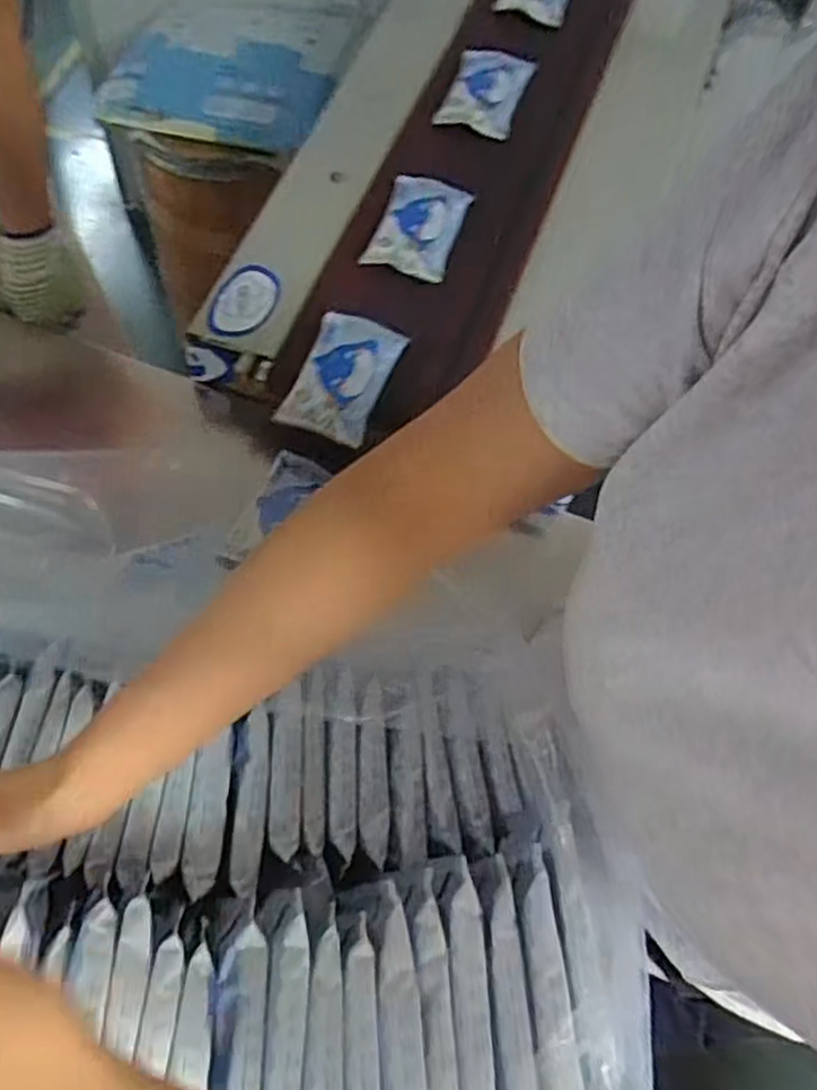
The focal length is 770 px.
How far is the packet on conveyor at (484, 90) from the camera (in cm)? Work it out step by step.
Edge pixels: (501, 51), (468, 131)
True size ~ 10.9 cm
Size in pixels = sqrt((501 - 468)**2 + (131 - 51)**2) = 87 px
Depth = focal length * true size / size in pixels = 770 * 10.9 / 87 = 96.5 cm
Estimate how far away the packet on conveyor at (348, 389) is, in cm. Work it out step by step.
Edge pixels: (368, 318), (315, 434)
True size ~ 12.6 cm
Size in pixels = sqrt((368 - 315)**2 + (434 - 318)**2) = 128 px
Depth = focal length * true size / size in pixels = 770 * 12.6 / 128 = 75.8 cm
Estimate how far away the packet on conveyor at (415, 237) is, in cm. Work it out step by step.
Edge pixels: (436, 180), (399, 273)
True size ~ 11.2 cm
Size in pixels = sqrt((436 - 399)**2 + (273 - 180)**2) = 100 px
Depth = focal length * true size / size in pixels = 770 * 11.2 / 100 = 86.2 cm
